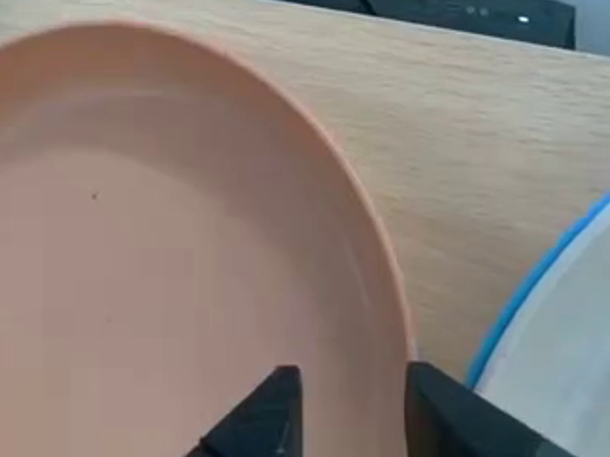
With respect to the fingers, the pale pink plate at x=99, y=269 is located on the left.
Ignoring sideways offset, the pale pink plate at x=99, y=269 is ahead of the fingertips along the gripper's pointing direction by 3.2 inches.
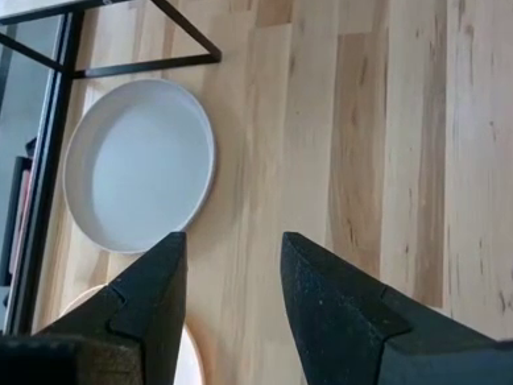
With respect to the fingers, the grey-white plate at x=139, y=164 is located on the left.
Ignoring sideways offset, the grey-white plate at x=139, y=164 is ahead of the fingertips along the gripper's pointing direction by 13.5 inches.
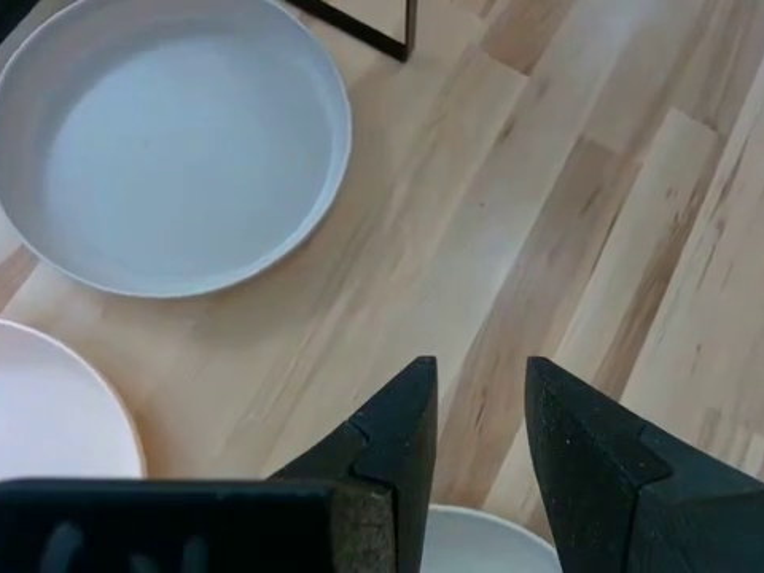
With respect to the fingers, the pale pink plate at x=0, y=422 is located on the left.
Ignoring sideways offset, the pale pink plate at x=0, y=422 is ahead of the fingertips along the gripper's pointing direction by 4.6 inches.
